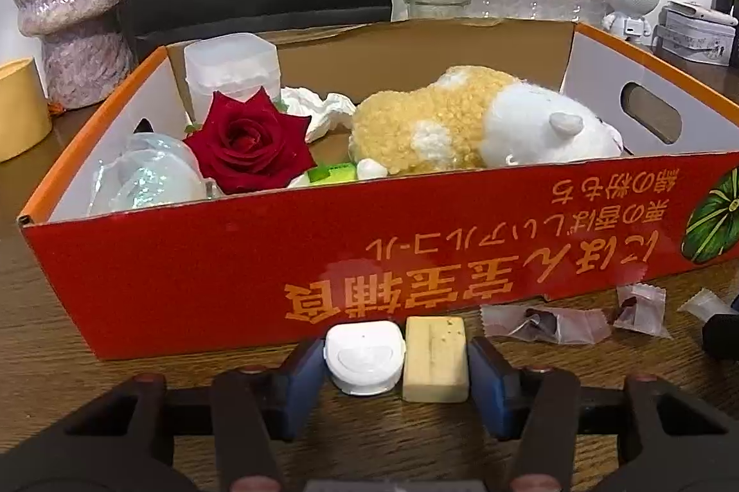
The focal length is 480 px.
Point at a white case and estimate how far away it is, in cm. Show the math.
Pixel: (365, 356)
Edge pixels: (364, 322), (364, 396)
Size in pixels = 396 - 322 = 74 px
Real size ≈ 2.7 cm
Depth = focal length * real size / size in pixels = 480 * 2.7 / 74 = 17.5 cm
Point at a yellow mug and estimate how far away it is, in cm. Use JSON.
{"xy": [2, 115], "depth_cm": 31.1}
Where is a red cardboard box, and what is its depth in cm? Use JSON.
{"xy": [400, 263], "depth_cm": 16.4}
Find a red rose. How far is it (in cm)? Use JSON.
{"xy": [246, 141], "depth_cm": 20.1}
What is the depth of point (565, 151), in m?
0.199
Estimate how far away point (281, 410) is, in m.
0.098
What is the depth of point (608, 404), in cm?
9.3
